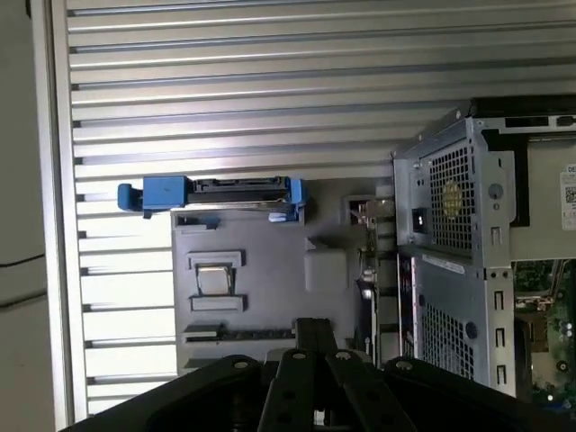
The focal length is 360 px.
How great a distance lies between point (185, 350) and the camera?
0.37m

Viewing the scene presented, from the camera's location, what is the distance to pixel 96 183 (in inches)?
14.92

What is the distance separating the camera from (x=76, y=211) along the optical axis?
14.92 inches

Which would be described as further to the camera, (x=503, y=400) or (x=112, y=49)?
(x=112, y=49)

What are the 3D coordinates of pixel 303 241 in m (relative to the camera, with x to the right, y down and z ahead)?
(0.016, 0.022, 0.371)

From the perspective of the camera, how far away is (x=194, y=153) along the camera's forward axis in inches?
14.90

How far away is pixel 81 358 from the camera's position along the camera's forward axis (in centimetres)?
37.8

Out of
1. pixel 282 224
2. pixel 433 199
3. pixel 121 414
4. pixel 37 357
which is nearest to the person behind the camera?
pixel 121 414

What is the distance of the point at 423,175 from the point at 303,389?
0.28m

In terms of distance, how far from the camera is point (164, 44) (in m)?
0.38

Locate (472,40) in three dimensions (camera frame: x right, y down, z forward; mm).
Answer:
(196, -193, 376)

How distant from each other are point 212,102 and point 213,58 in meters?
0.05

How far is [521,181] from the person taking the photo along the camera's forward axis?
0.692ft

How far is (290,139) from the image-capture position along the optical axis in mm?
378

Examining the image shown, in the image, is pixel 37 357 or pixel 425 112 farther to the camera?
pixel 37 357

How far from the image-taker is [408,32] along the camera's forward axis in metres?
0.38

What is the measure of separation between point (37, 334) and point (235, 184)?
1.28 meters

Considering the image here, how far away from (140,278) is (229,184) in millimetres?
214

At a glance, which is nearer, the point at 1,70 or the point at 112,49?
the point at 112,49

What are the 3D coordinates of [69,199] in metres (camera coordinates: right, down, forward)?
(-0.235, -0.022, 0.378)

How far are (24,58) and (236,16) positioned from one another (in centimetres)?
121.1

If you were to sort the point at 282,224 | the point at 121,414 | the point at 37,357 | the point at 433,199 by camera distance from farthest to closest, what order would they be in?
the point at 37,357
the point at 282,224
the point at 433,199
the point at 121,414

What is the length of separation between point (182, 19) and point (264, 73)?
0.11m
